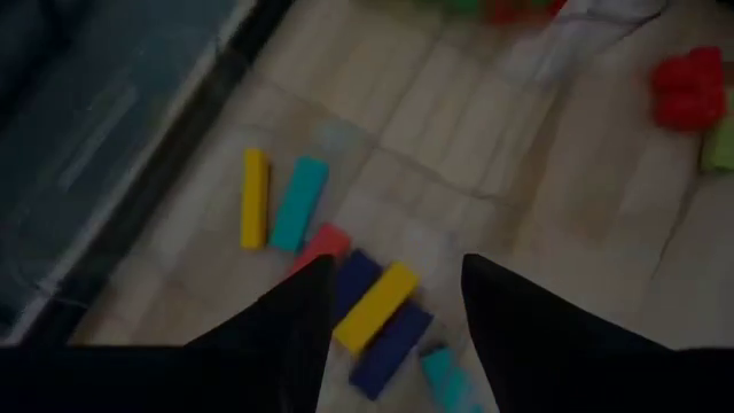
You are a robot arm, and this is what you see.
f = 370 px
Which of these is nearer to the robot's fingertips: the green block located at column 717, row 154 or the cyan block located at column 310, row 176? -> cyan block
